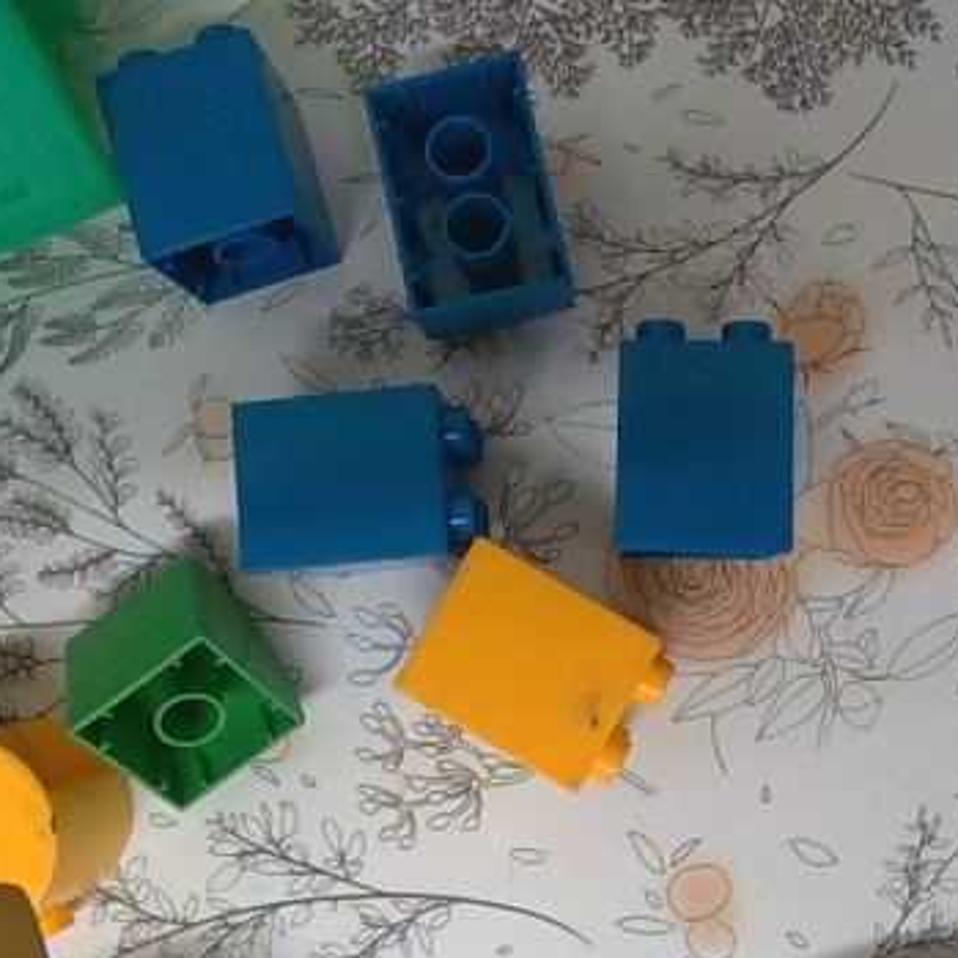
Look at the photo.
Q1. Name the object, the blue lego at (207, 130) or the small green lego at (182, 690), that is farther from the gripper's fingertips.
A1. The blue lego.

Q2. Is the axis the gripper points along within 2 inches of the orange lego at (522, 662)? Write 1 for yes and 0 for no.
A2. 1

